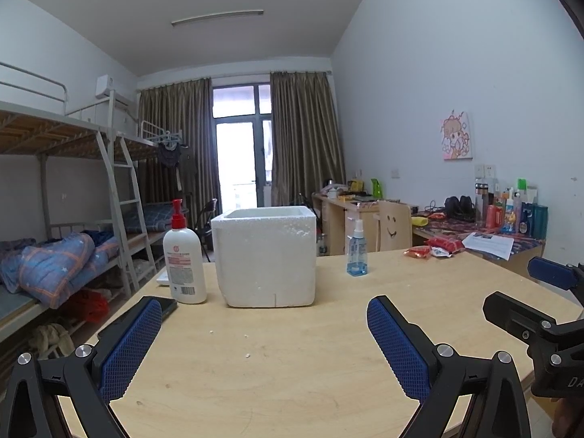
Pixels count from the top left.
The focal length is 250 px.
(1) A curtain drawn sideways across the camera's view hides the pump bottle at pixel [183, 261] sooner than the blue spray bottle at pixel [357, 251]. Was it drawn from the left or right?
Solution: left
(2) Scanning the image left to right, which of the pump bottle at pixel [183, 261] or the blue spray bottle at pixel [357, 251] would the arm reach last?
Solution: the blue spray bottle
